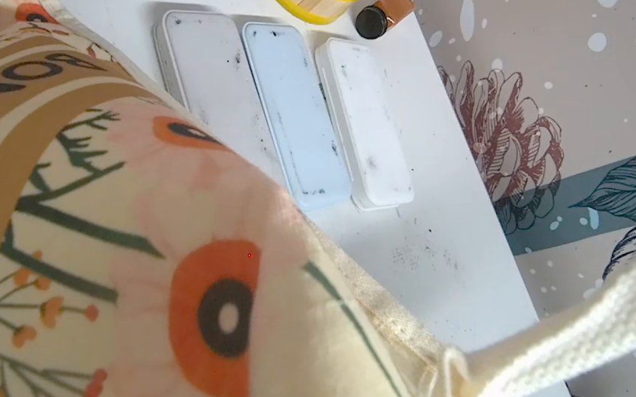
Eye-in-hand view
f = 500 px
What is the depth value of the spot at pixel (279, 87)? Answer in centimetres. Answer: 54.2 cm
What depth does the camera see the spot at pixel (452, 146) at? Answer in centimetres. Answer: 78.5 cm
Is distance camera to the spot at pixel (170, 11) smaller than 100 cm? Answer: yep
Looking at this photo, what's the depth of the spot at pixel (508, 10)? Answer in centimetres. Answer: 81.1 cm
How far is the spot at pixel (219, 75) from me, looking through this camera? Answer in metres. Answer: 0.490 m
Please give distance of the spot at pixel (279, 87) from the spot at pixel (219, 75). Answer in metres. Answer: 0.077 m
